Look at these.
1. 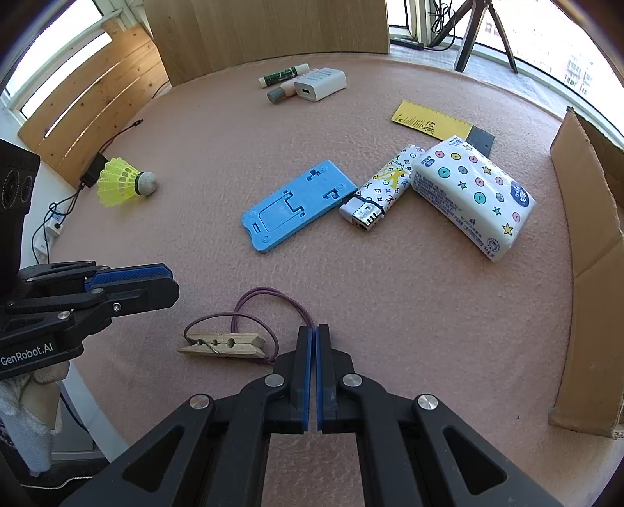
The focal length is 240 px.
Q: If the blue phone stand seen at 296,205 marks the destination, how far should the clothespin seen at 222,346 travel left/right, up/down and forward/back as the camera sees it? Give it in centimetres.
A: 4.0 cm right; 8.5 cm up; 3.1 cm forward
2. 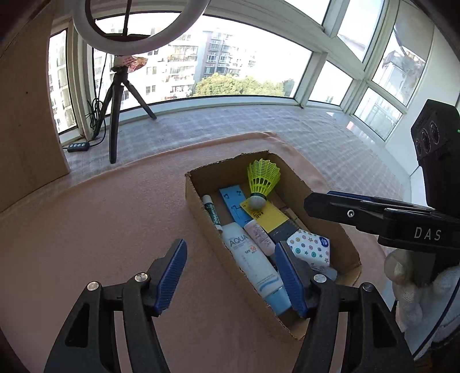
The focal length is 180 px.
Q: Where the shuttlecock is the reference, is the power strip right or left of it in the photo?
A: left
